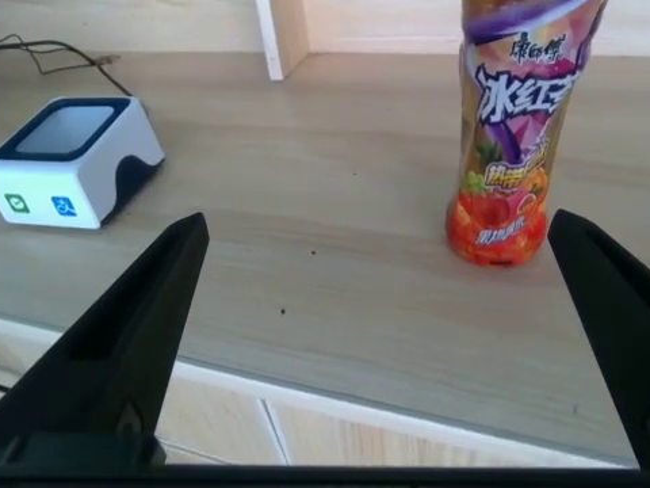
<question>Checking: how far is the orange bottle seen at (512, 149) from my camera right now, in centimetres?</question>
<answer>21.8</answer>
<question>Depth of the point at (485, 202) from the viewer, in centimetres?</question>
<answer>24.4</answer>
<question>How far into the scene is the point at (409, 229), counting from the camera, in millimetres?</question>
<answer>311</answer>
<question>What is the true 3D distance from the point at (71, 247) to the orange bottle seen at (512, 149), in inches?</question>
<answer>13.0</answer>
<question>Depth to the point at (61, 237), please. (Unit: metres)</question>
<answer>0.368</answer>
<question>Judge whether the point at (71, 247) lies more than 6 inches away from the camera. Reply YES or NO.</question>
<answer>YES</answer>
